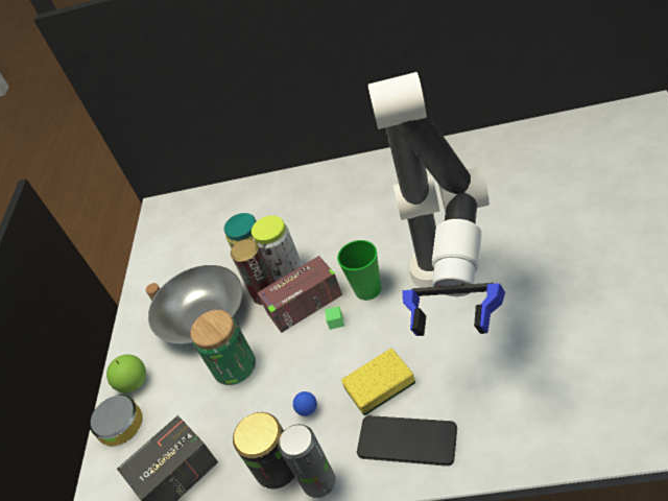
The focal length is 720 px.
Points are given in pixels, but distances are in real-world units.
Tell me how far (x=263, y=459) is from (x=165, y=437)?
19.3cm

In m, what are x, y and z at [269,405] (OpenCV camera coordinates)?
(-0.108, 0.260, 1.203)

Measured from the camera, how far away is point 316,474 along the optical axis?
102.1 cm

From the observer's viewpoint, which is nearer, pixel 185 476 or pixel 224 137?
pixel 185 476

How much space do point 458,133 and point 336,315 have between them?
54.8cm

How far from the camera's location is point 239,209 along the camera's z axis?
1567 mm

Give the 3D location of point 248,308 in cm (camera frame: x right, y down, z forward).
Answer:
(-16.2, 11.0, 136.3)

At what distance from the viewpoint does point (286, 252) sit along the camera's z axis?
1319 millimetres

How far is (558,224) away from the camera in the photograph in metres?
1.323

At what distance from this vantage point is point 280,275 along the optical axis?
4.433 ft

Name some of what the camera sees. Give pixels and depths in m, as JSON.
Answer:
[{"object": "jar", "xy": [276, 245], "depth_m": 1.297}, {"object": "can", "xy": [307, 460], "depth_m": 0.989}, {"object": "bowl", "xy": [192, 301], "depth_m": 1.404}]

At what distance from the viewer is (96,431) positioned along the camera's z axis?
1206mm

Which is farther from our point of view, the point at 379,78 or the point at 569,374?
the point at 379,78

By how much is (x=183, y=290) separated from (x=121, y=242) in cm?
130.6

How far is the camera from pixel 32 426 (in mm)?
1500

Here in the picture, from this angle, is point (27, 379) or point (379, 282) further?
point (27, 379)

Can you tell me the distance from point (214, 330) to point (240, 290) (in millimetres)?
169

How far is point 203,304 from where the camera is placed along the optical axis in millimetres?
1393
